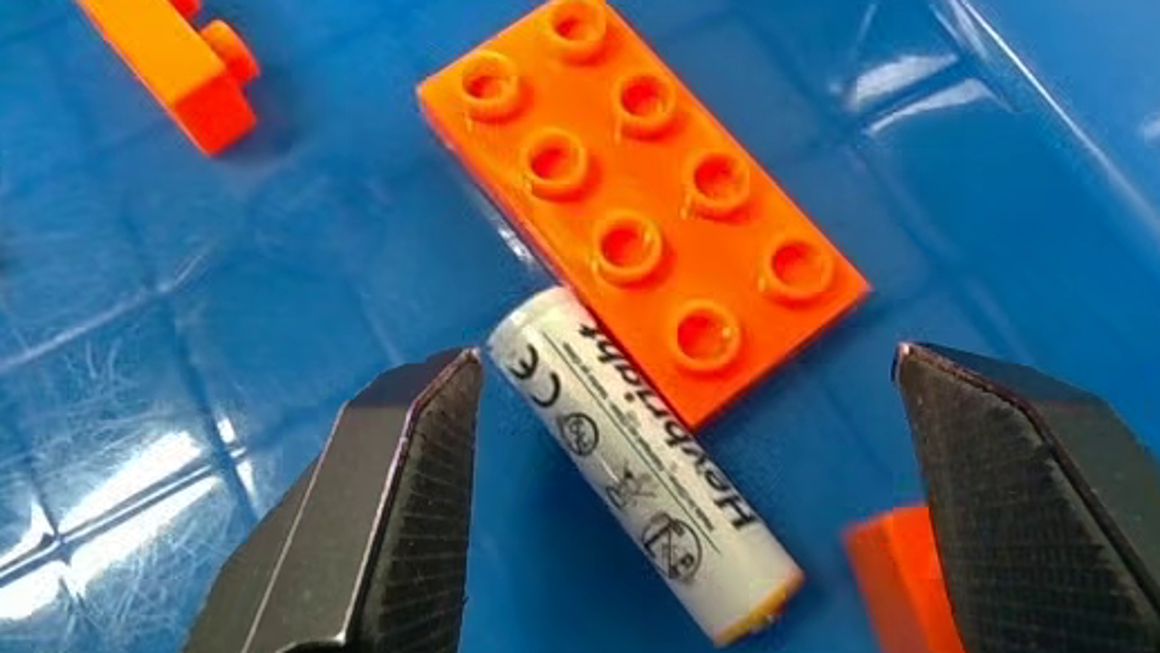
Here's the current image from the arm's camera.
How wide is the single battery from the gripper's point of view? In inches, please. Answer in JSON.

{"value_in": 0.5}

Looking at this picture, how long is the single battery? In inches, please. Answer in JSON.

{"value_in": 1.9}

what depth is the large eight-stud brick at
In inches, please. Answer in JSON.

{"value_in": 4.6}

